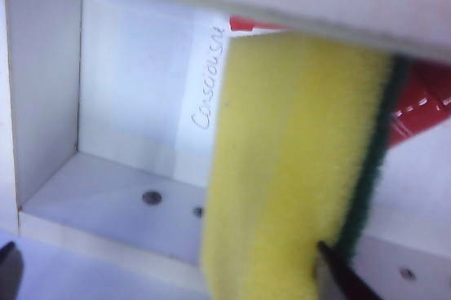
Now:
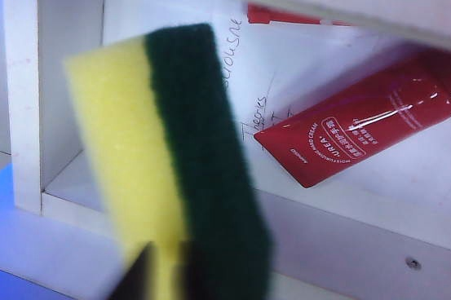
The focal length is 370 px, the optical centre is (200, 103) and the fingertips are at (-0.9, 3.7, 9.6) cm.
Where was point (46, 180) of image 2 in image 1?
[23, 198]
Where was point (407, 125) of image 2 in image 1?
[397, 132]
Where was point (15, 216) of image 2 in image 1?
out of view
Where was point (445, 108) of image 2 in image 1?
[435, 114]
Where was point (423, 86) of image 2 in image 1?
[411, 92]
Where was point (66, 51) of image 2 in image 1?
[41, 63]
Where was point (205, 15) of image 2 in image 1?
[187, 23]
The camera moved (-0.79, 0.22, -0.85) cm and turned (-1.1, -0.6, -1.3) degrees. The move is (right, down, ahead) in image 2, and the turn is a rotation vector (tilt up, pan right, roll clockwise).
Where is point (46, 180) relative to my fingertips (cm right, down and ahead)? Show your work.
Same point in image 1: (23, 198)
Lens distortion: small
Without the rotation = (23, 198) rotated by (1.1, 0.6, 1.3) degrees = (27, 186)
Shift in x = 27 − 46 = -19 px
Pixels from centre = 27 − 200 = -173 px
Depth = (focal length × move right − pixels from centre × move ahead) / shift = (370 × (-0.79) − (-173) × (-0.85)) / (-19) = (-292.3 − 147.05) / (-19) = -439.35 / (-19) = 23.1 cm
Right of the camera = (x − centre x) × depth / focal length = (46 − 200) × 23.1 / 370 = -9.6 cm
Down from the camera = (y − centre y) × depth / focal length = (180 − 103) × 23.1 / 370 = 4.8 cm
Offset = (right, down, depth) − fingertips = (-9.6, 4.8, 23.1) − (-0.9, 3.7, 9.6) = (-8.7, 1.1, 13.5) cm
Between the fingers? no
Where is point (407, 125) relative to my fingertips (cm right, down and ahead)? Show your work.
Same point in image 1: (397, 132)
Lens distortion: small
Without the rotation = (397, 132) rotated by (1.1, 0.6, 1.3) degrees = (401, 130)
Shift in x = 401 − 407 = -6 px, too small to triangulate
Depth by eye ≈ 18.9 cm
Right of the camera = (x − centre x) × depth / focal length = (407 − 200) × 18.9 / 370 = 10.6 cm
Down from the camera = (y − centre y) × depth / focal length = (125 − 103) × 18.9 / 370 = 1.1 cm
Offset = (right, down, depth) − fingertips = (10.6, 1.1, 18.9) − (-0.9, 3.7, 9.6) = (11.5, -2.6, 9.3) cm
Between the fingers? no
